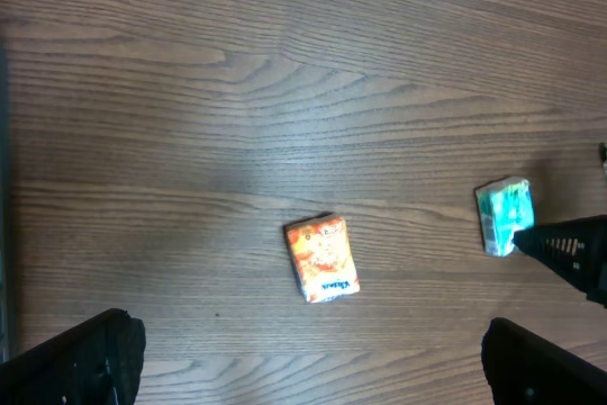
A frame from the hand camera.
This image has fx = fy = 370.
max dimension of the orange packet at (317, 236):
77 millimeters
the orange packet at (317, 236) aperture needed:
52 millimeters
